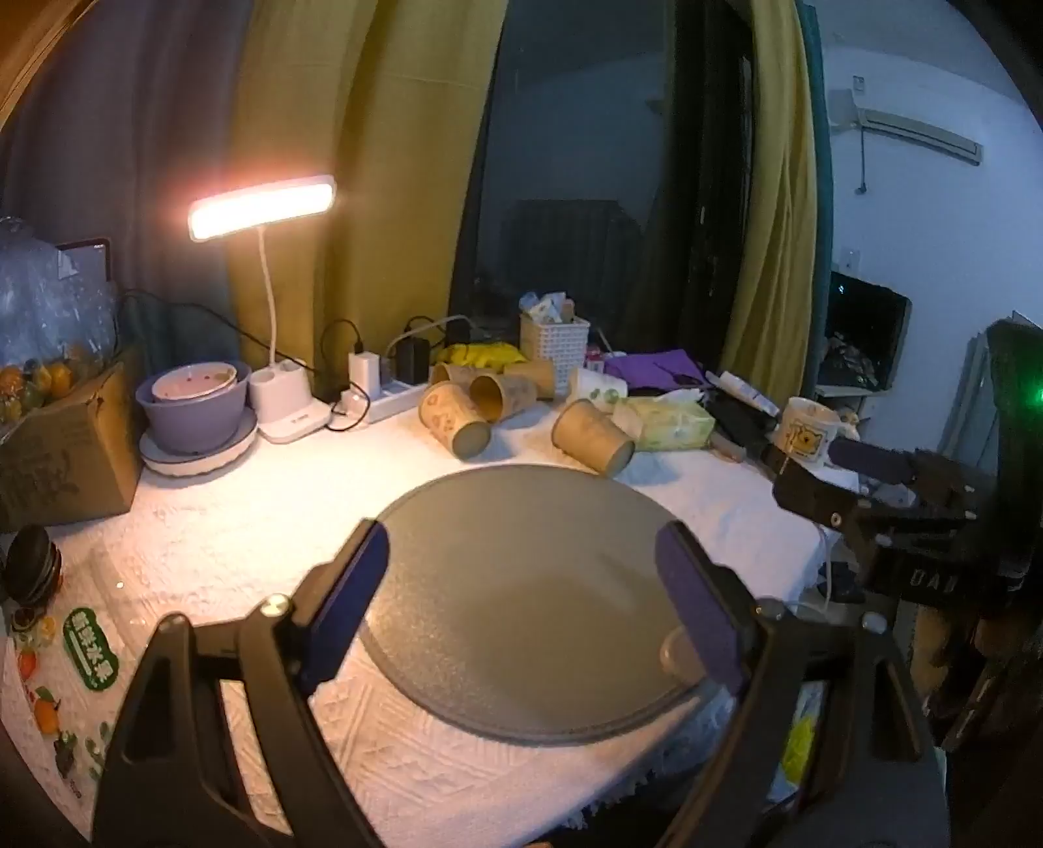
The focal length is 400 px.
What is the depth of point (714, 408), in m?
0.590
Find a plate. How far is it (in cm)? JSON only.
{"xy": [190, 381], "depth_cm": 39.5}
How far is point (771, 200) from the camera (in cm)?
86.7
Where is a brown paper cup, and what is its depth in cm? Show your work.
Position in the image: (585, 431)
Edges: (560, 415), (628, 462)
Size in pixels = √((628 − 560)² + (462 − 415)²) = 83 px
Physical size ≈ 9.7 cm
Depth = focal length × physical size / size in pixels = 400 × 9.7 / 83 = 46.7 cm
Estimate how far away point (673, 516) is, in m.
0.387
